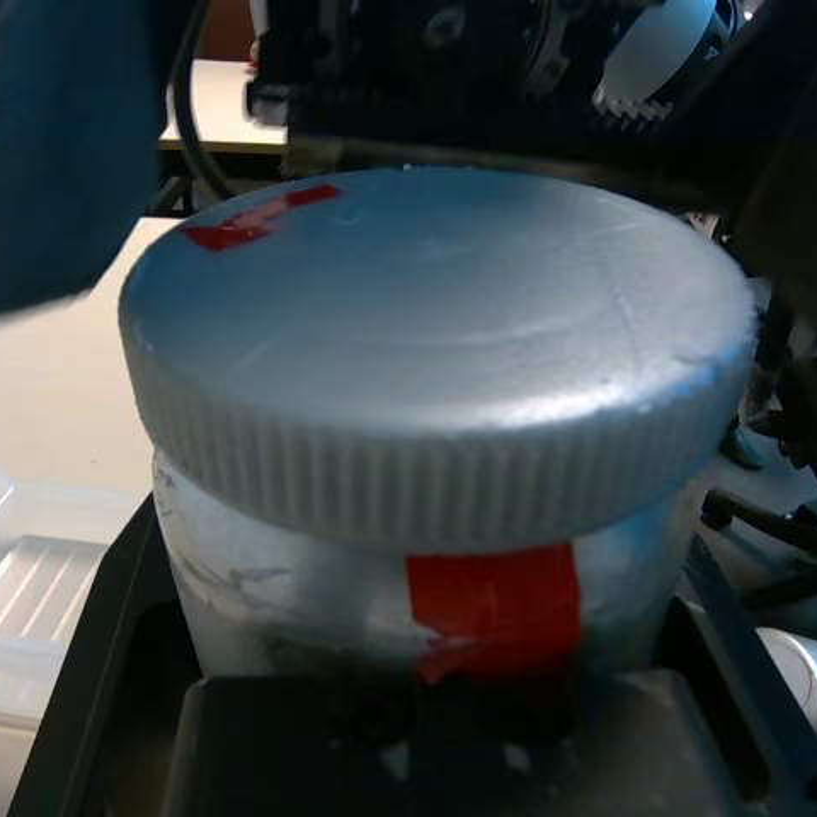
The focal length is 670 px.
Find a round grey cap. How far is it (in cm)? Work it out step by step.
Position in the image: (428, 358)
Opposite edges: (128, 360), (748, 360)
Span in the image = 748 - 128 = 620 px
Real span ≈ 5.7 cm
Distance from the camera = focal length × real span / span in the image = 670 × 5.7 / 620 = 6.2 cm
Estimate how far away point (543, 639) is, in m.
0.063
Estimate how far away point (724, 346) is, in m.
0.058
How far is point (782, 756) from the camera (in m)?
0.064
